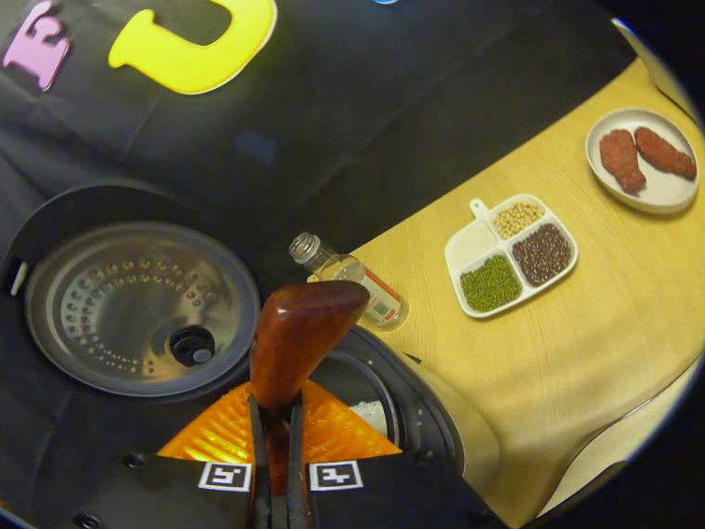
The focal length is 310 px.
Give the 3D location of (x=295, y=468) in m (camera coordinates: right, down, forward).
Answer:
(-0.012, 0.069, 0.069)

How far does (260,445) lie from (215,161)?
0.55 meters

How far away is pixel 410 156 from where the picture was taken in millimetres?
490

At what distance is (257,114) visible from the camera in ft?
1.41

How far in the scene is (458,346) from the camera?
1.074ft

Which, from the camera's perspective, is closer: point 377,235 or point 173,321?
point 173,321

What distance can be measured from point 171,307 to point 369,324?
0.28m

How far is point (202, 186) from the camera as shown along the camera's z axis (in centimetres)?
51.7

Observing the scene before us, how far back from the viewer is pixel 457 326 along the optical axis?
347 millimetres

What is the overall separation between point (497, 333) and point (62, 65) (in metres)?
0.97

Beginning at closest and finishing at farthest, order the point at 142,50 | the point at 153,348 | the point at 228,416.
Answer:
the point at 228,416 < the point at 153,348 < the point at 142,50

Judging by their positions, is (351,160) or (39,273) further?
(351,160)

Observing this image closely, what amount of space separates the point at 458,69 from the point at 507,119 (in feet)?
0.43

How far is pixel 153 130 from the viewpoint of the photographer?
42.6cm

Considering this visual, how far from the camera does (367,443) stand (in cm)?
8.9

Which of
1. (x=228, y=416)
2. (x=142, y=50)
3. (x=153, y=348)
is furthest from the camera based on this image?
(x=142, y=50)

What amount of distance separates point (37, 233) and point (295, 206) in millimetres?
482

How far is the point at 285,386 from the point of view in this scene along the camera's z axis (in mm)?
99

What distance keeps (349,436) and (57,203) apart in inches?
7.40

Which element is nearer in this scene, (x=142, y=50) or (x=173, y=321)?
(x=173, y=321)

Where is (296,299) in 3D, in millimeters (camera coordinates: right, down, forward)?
(-15, 11, 82)

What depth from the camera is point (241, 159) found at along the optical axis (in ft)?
1.60

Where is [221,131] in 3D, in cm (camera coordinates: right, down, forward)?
(-22.0, -27.2, 44.7)
